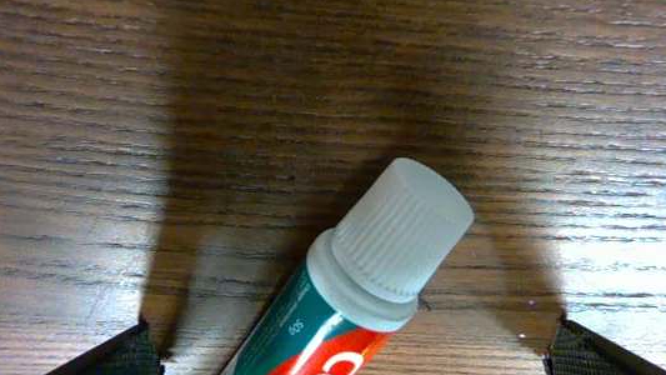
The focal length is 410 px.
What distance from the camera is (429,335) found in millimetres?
94

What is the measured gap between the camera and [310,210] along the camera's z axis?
0.265 ft

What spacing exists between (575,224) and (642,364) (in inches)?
1.08

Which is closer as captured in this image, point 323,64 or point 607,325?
point 323,64

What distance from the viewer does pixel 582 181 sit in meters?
0.08

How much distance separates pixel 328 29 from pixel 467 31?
0.02m

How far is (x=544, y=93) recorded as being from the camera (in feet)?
0.23

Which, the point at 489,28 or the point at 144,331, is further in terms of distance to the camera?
the point at 144,331

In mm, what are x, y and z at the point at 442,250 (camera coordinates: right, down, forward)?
(18, 10, 66)

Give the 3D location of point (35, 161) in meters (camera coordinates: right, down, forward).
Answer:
(-0.056, -0.005, 0.079)

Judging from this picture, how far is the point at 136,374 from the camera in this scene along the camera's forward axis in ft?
0.29

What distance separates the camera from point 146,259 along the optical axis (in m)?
0.09

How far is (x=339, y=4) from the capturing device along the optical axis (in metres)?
0.07

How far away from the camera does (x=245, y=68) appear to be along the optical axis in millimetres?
70

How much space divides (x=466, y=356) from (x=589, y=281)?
1.32 inches

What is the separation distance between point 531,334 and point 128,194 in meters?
0.09

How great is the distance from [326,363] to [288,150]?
38mm

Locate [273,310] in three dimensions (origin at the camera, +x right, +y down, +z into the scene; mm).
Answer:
(-11, 23, 77)

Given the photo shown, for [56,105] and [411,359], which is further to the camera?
[411,359]

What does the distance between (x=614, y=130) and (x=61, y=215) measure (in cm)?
10.8

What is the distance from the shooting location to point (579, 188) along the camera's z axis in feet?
0.25
